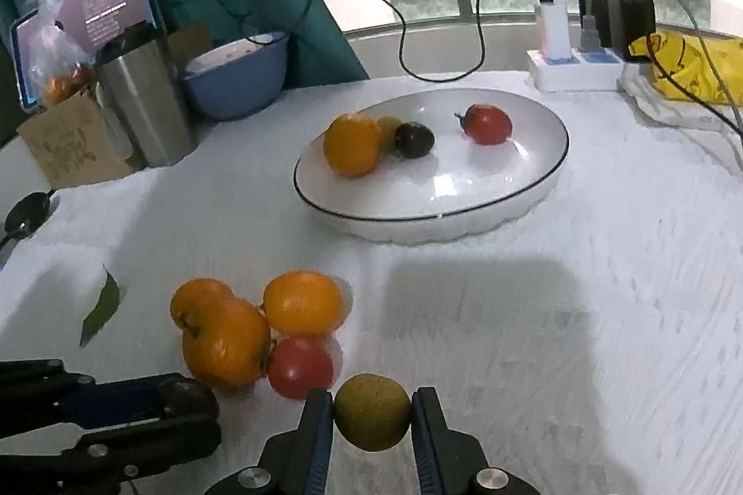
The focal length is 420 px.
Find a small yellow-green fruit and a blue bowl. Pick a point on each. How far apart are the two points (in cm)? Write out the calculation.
Small yellow-green fruit: pixel (371, 411), depth ≈ 11.3 cm
Blue bowl: pixel (236, 77), depth ≈ 41.1 cm
Gap across the image ≈ 31.6 cm
Depth gap = 41.1 - 11.3 = 29.8 cm
Total distance = √(gap across the image² + depth gap²) = √(31.6² + 29.8²) = 43.4 cm
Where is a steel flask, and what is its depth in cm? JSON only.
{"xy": [145, 104], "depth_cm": 36.4}
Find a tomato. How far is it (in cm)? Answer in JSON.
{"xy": [488, 124], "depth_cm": 25.6}
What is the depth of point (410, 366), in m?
0.173
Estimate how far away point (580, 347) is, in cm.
15.4
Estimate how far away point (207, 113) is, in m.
0.455
